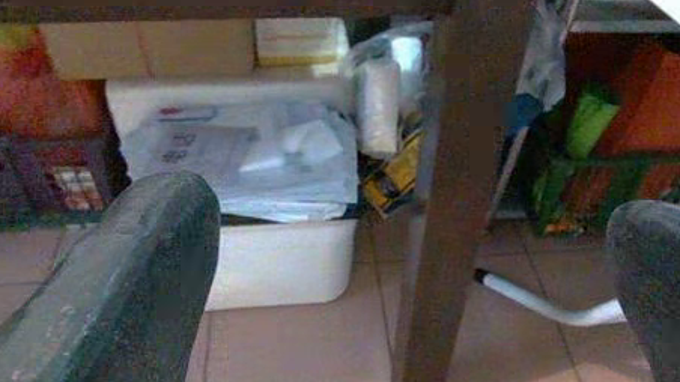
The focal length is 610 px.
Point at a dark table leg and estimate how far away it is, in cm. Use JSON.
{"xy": [482, 39], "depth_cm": 44.6}
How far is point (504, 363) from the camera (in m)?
0.903
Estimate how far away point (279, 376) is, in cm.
87.4
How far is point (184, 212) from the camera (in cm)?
8.4
